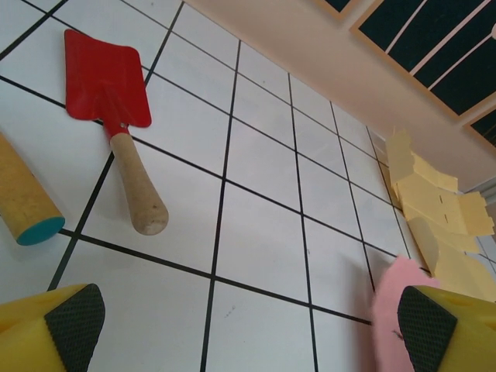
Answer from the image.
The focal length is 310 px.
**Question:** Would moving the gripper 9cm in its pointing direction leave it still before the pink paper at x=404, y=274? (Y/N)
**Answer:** Y

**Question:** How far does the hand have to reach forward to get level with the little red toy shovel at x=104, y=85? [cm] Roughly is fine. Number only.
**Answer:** 20

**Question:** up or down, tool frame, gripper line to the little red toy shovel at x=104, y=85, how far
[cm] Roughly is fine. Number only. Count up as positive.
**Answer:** 3

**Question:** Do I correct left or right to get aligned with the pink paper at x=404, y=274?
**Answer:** right

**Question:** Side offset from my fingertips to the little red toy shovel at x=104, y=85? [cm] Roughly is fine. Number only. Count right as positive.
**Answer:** -12

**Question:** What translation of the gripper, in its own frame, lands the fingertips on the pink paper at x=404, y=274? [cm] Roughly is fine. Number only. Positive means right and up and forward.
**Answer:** (18, -17, 20)

